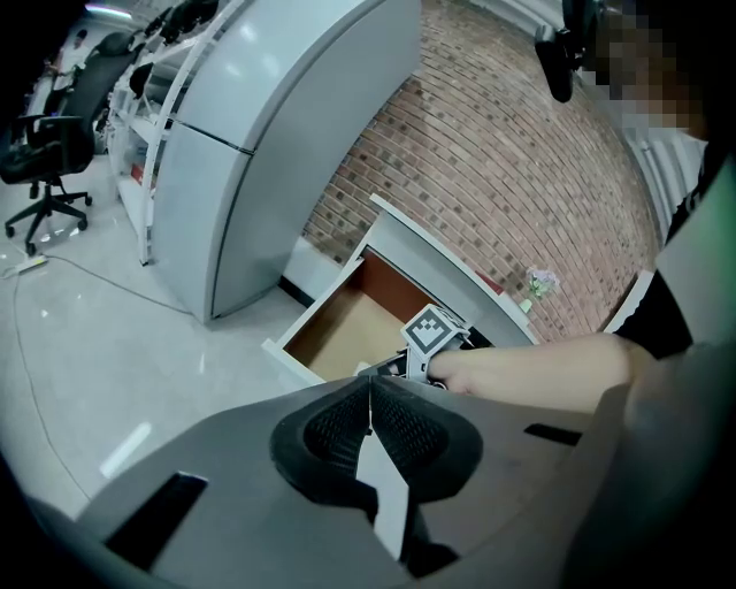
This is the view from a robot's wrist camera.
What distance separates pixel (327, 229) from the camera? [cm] 100.4
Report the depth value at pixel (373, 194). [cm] 30.4
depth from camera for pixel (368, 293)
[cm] 50.3
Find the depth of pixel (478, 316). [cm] 37.9
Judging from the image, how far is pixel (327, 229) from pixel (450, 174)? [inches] 29.9
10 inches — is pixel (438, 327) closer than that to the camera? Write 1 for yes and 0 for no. 1
